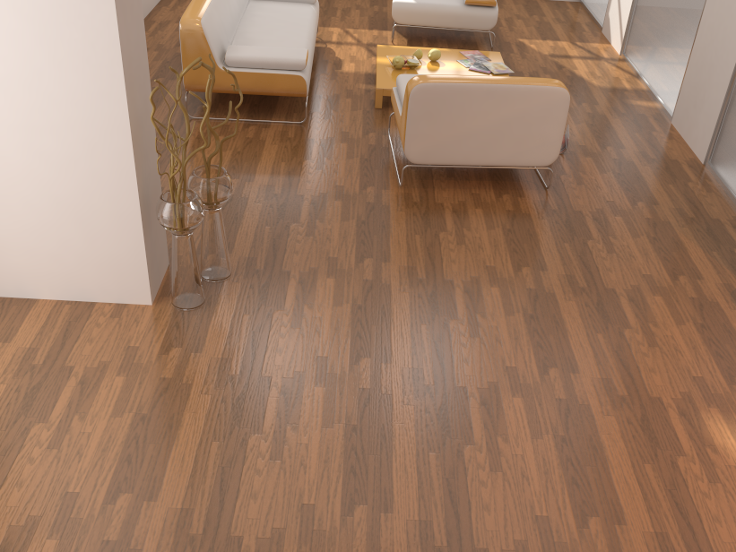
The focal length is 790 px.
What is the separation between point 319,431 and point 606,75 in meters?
4.80

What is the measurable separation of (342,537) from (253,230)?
2024mm

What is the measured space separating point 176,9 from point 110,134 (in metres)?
4.88

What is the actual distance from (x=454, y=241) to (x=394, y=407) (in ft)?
4.45

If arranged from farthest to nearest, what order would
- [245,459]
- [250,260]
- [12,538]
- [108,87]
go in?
[250,260]
[108,87]
[245,459]
[12,538]

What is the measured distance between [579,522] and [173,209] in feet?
6.49

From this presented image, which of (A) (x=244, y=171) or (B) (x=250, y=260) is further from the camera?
(A) (x=244, y=171)

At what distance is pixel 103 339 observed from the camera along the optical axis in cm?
338

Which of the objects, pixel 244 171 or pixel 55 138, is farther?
pixel 244 171

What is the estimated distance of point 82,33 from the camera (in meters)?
2.94

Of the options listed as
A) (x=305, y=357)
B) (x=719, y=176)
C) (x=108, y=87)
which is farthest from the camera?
(x=719, y=176)

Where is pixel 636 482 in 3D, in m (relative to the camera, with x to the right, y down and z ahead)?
(0.97, 0.75, 2.85)

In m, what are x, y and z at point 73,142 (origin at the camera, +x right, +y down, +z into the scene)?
(-1.17, -0.53, 3.17)

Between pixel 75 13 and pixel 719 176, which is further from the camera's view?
pixel 719 176

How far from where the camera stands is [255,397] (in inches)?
123

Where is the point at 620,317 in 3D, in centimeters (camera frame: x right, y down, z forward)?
(118, 20, 372)

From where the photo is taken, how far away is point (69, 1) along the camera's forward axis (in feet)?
9.43

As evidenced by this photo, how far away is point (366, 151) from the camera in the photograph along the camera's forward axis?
16.8 feet

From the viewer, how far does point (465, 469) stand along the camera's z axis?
113 inches

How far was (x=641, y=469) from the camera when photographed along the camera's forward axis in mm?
2913

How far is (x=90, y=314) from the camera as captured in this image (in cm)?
352

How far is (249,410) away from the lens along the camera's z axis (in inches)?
120

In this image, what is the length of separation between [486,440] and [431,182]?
7.09 feet
